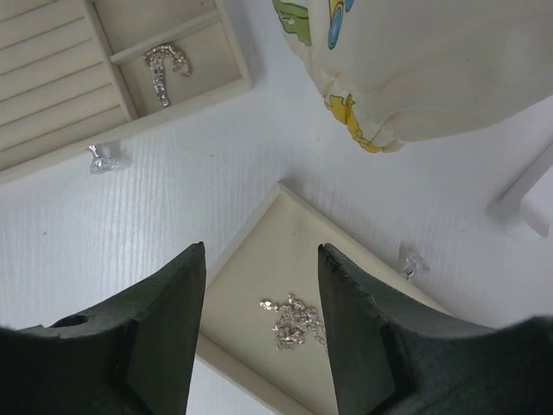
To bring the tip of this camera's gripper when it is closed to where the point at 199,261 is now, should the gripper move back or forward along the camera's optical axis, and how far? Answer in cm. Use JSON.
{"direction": "back", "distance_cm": 2.1}

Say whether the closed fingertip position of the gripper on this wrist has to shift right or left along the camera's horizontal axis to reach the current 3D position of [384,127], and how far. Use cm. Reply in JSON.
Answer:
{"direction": "right", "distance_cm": 4.5}

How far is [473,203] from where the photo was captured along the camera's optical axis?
0.910 ft

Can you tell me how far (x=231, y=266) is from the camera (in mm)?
275

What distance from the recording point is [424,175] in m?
0.27

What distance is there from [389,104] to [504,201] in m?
0.20

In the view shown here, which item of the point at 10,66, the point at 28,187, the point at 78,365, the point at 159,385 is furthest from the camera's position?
the point at 28,187

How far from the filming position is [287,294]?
0.28 m

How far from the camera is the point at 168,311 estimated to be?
0.09 m

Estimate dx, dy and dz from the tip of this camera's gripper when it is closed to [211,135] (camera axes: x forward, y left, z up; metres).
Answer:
(0.114, 0.040, 0.068)

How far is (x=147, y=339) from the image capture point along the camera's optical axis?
0.07 meters

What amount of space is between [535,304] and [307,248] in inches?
7.17

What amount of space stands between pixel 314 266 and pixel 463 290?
0.12 meters

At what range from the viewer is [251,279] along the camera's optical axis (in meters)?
0.28

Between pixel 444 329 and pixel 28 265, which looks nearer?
pixel 444 329

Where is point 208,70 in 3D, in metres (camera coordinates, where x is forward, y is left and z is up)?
(0.254, 0.047, 0.094)

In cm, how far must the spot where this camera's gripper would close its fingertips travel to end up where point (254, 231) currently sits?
12.2

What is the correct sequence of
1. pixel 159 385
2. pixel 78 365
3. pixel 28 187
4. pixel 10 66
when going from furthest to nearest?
pixel 28 187 → pixel 10 66 → pixel 159 385 → pixel 78 365

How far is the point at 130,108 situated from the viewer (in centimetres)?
24.6

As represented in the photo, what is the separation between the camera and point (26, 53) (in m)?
0.24

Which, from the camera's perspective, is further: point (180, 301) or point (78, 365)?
point (180, 301)

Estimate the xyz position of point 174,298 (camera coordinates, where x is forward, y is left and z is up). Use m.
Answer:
(0.096, 0.026, -0.024)

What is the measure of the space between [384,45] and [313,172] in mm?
176

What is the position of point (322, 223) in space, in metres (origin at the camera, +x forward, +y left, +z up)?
(0.258, -0.031, -0.011)

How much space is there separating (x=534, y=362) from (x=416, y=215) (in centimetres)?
25.4

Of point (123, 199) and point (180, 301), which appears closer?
point (180, 301)

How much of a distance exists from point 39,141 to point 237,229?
0.484 ft
